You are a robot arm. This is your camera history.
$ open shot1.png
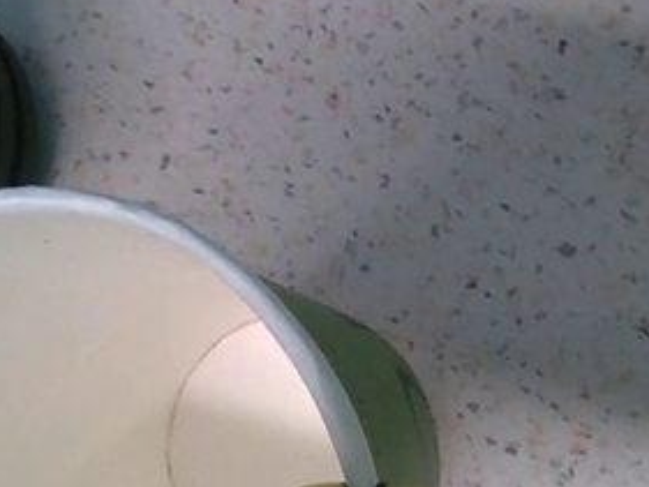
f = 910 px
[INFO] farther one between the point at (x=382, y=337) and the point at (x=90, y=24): the point at (x=90, y=24)
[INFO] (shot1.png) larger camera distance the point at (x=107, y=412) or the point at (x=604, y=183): the point at (x=604, y=183)
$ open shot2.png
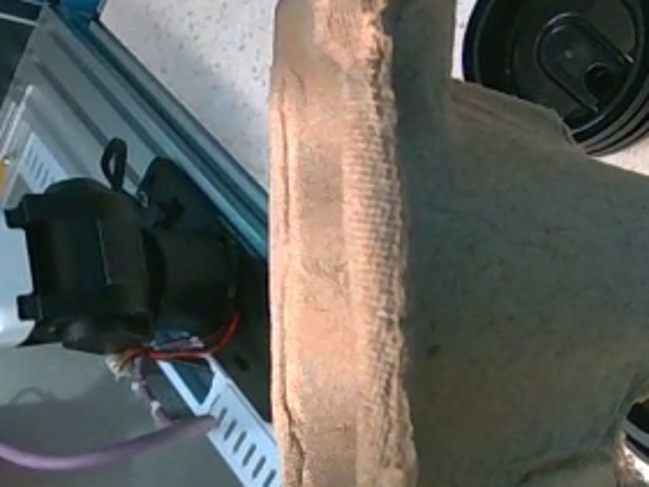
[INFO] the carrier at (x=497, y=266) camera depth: 89 mm
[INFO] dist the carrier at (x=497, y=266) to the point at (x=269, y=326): 468 mm
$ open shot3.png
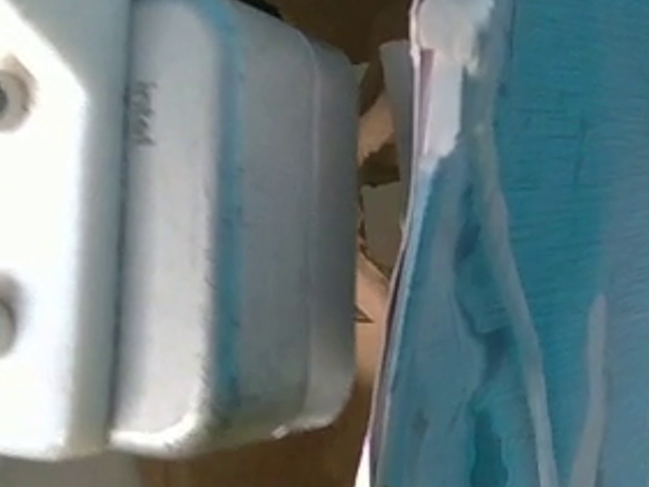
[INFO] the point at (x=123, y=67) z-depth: 78 mm
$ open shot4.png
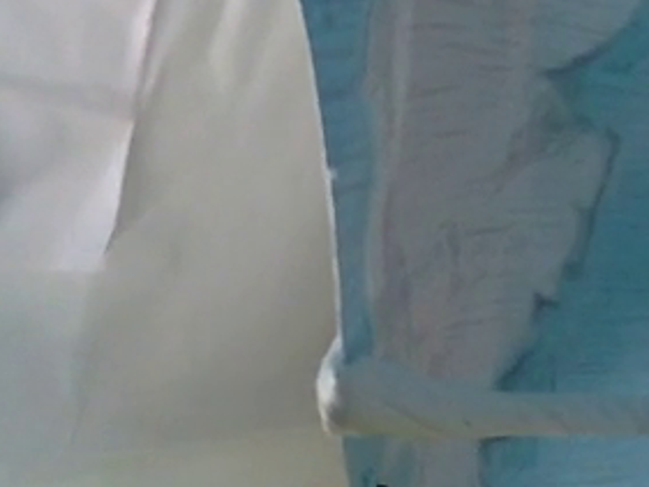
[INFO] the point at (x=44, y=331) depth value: 199 mm
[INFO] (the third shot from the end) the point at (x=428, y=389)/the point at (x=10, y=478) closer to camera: the point at (x=428, y=389)
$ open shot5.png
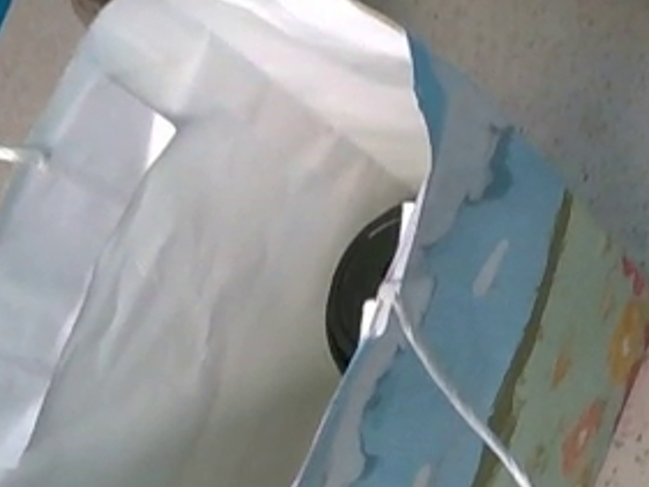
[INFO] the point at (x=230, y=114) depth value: 344 mm
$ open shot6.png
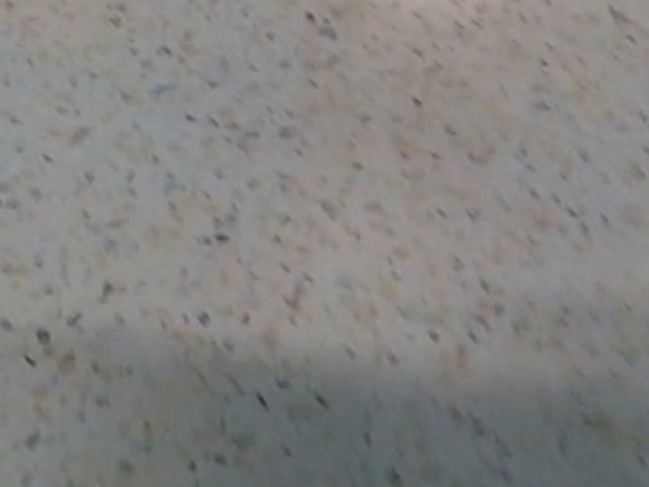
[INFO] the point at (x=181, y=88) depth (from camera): 227 mm
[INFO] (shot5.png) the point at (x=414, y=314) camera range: 267 mm
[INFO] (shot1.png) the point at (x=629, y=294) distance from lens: 200 mm
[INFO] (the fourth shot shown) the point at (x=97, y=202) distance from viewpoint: 199 mm
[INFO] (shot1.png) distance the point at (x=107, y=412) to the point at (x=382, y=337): 67 mm
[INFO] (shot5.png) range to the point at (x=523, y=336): 309 mm
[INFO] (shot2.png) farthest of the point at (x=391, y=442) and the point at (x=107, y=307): the point at (x=107, y=307)
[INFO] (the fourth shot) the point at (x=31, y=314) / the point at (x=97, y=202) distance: 28 mm
